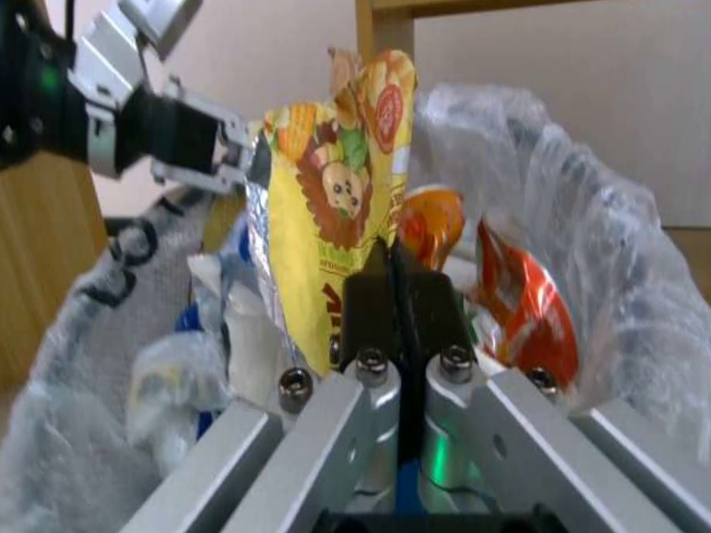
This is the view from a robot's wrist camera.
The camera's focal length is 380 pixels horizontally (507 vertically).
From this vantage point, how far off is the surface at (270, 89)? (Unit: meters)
Depth: 0.92 meters.
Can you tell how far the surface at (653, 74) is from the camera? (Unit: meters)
Maybe 0.72 meters.
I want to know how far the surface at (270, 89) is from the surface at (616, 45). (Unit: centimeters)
Around 74 centimeters.
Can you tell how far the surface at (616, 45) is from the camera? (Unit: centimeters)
Roughly 72 centimeters from the viewpoint.
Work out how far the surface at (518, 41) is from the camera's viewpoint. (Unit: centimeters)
Maybe 75 centimeters.
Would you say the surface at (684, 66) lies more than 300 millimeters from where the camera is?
yes
